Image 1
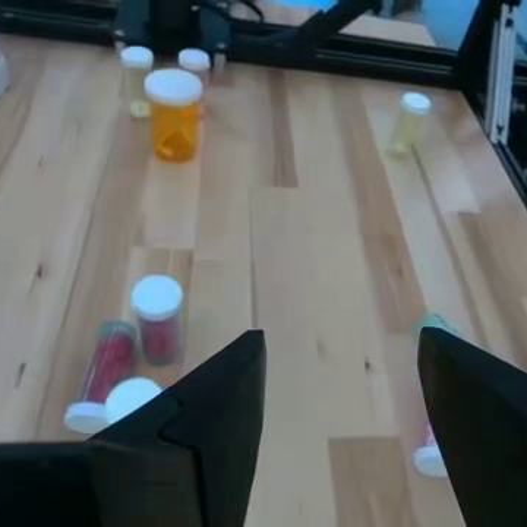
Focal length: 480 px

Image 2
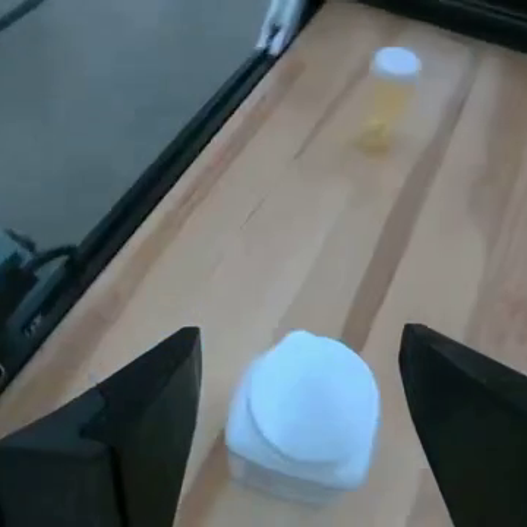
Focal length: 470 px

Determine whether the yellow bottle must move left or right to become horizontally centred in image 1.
right
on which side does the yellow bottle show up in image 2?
right
